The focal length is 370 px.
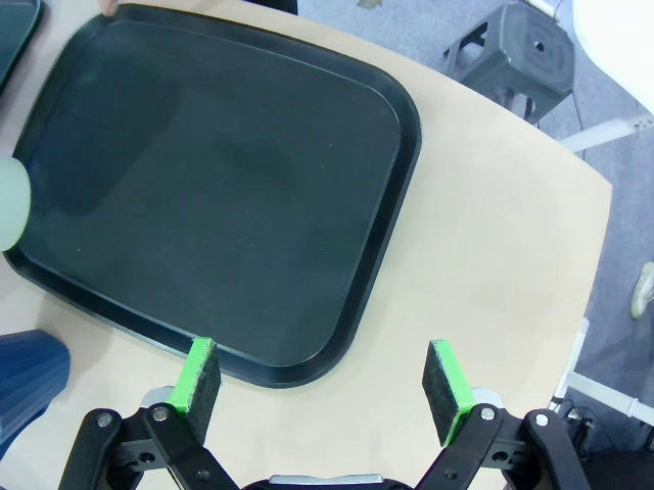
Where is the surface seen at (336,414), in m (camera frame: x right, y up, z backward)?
(0.008, -0.135, -0.292)

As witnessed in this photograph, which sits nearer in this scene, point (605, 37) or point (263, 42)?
point (263, 42)

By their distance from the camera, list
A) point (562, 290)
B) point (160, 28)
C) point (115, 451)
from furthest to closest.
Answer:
point (562, 290) > point (160, 28) > point (115, 451)

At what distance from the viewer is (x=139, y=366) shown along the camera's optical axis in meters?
0.27

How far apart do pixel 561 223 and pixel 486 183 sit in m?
0.10

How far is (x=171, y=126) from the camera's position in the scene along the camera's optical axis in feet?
0.89

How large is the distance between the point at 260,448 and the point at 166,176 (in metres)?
0.24

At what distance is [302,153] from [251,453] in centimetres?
25.7

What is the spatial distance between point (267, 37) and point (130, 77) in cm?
12.5

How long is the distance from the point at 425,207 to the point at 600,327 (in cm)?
145.5

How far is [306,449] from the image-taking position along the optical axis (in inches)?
11.43

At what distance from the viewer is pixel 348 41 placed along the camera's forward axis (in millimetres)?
287

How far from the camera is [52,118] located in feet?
0.84

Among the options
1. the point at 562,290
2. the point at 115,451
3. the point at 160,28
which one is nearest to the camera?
the point at 115,451

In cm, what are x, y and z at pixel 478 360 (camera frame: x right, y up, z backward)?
(13.5, -9.5, -30.4)

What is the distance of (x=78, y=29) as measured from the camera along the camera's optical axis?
245 mm

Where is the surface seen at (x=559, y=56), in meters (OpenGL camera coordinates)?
(0.665, 0.568, -0.801)

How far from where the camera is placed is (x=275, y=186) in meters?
0.28

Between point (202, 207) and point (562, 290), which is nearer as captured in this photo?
point (202, 207)

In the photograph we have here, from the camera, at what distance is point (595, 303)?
1222 mm

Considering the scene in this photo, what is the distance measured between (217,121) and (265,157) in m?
0.05

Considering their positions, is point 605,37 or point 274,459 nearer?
point 274,459

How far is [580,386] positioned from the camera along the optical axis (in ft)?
3.60
